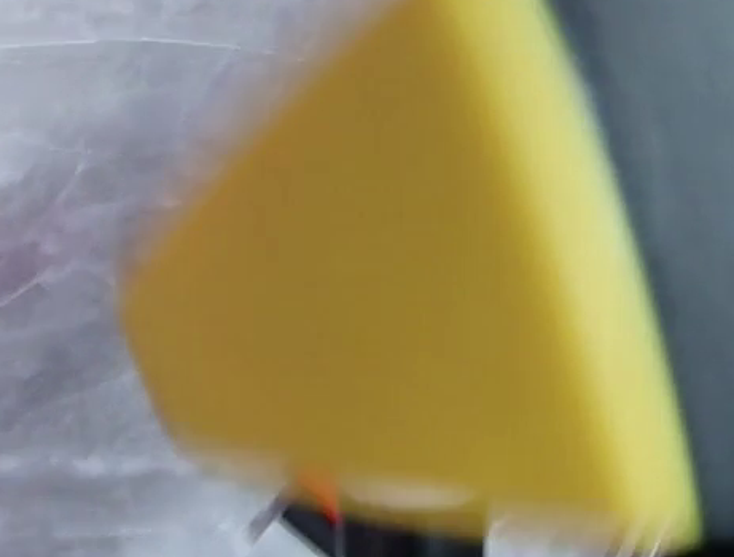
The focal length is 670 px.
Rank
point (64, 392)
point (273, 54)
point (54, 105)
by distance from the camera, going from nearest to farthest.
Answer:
point (64, 392) < point (54, 105) < point (273, 54)

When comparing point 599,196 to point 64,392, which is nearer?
point 599,196

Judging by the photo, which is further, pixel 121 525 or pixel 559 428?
pixel 121 525

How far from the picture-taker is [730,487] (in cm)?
3.3

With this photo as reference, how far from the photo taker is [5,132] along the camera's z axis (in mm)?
339

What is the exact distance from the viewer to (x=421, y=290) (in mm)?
34

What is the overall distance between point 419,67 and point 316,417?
0.022 m

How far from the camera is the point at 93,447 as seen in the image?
265mm

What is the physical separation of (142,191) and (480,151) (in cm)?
34.6

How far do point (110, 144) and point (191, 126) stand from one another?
0.052 metres

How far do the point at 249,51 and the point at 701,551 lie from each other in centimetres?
43.4

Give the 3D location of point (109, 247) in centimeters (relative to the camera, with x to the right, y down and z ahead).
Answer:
(-13.2, -1.7, 32.3)

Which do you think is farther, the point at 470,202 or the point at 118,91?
the point at 118,91

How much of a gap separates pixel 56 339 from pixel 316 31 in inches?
12.32

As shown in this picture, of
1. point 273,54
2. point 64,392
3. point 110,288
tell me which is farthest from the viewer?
point 273,54

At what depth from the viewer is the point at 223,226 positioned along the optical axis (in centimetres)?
4.0

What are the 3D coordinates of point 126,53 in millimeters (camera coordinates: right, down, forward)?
(-162, -151, 405)

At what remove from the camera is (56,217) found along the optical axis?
321 mm

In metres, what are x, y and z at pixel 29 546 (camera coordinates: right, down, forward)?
(-0.142, 0.106, 0.231)

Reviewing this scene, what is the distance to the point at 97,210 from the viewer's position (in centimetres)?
33.2

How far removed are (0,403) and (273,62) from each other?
293mm

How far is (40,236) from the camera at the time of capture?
1.024 ft

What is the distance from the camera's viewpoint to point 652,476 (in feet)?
0.104
